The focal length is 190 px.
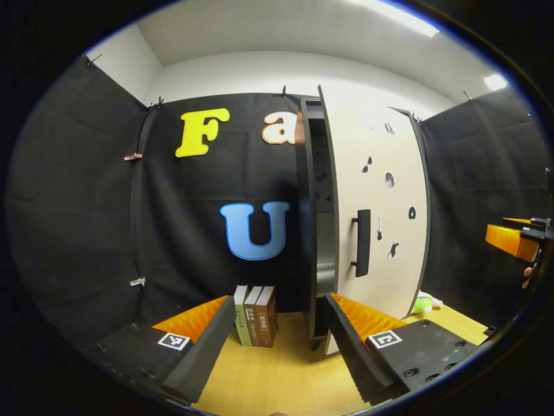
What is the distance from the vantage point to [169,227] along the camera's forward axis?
75.9 cm

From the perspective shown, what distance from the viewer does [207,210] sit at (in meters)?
0.827

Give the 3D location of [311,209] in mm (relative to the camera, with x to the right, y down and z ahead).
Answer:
(85, 4, 448)

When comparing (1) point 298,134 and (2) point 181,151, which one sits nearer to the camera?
(1) point 298,134

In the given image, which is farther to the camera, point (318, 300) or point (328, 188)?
point (328, 188)

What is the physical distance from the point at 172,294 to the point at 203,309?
90.7cm

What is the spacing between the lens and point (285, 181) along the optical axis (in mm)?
870

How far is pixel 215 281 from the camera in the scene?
0.825 metres

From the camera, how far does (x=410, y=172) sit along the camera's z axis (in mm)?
396

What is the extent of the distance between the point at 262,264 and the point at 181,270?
1.367 feet

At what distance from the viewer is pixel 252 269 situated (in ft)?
2.803

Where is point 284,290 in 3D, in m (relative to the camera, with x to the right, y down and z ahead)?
(0.040, 0.479, 0.861)

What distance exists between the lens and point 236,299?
0.548 m

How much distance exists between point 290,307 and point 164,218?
2.704 ft

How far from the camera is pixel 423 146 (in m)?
0.856

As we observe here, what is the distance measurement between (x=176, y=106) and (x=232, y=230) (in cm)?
85.9

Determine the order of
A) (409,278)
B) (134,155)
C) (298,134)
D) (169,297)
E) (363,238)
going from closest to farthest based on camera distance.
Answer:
1. (363,238)
2. (409,278)
3. (298,134)
4. (134,155)
5. (169,297)
